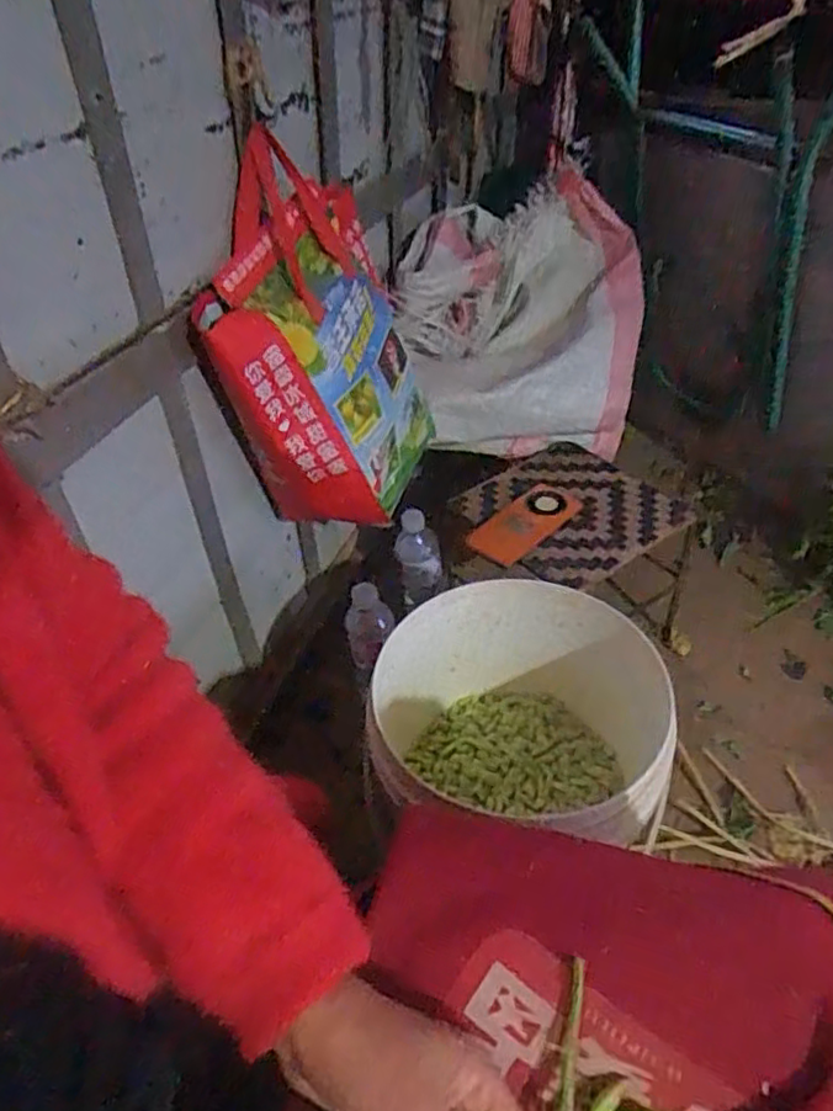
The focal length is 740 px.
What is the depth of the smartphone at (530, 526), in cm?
95.9
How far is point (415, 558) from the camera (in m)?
1.032
